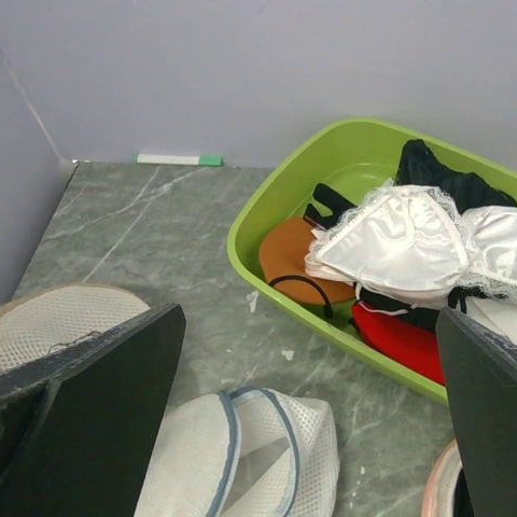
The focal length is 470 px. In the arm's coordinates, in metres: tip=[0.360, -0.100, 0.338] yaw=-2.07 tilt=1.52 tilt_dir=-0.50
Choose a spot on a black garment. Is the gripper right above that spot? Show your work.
Black garment: at (422, 171)
Spot straight below the gripper: (319, 490)
Error right in the image: about 0.107 m
Error up in the image: about 0.311 m
Image right, in the arm's axes = (cos(yaw), sin(yaw)) = (cos(-2.07), sin(-2.07)) = (-0.479, -0.878)
Image up, in the arm's axes = (-sin(yaw), cos(yaw)) = (0.878, -0.479)
Move = error right * image right + error up * image up = 0.107 * (-0.479, -0.878) + 0.311 * (0.878, -0.479) = (0.222, -0.243) m
Target = tip + move = (0.360, -0.100) + (0.222, -0.243) = (0.582, -0.343) m
Distance to move = sqrt(0.222^2 + (-0.243)^2) = 0.329 m
Lined up (within 0.02 m)? 0.329 >= 0.02, so no
